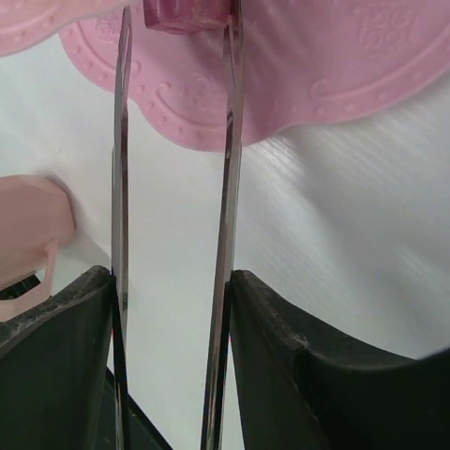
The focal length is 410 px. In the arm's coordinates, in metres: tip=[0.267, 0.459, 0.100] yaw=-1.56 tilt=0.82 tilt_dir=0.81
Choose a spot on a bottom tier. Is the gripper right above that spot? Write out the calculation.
Bottom tier: at (366, 67)
Spot straight below the gripper: (271, 215)
Offset right in the image ≈ 0.039 m
Offset up in the image ≈ 0.074 m
Image right, in the arm's axes = (cos(yaw), sin(yaw)) = (cos(-1.56), sin(-1.56)) = (0.011, -1.000)
Image up, in the arm's axes = (-sin(yaw), cos(yaw)) = (1.000, 0.011)
Move = offset right × image right + offset up × image up = 0.039 × (0.011, -1.000) + 0.074 × (1.000, 0.011) = (0.074, -0.038) m
New position = tip + move = (0.267, 0.459) + (0.074, -0.038) = (0.341, 0.421) m
Distance to move = √(0.074² + (-0.038)²) = 0.083 m
Lined up (within 0.02 m)? 0.083 ≥ 0.02, so no
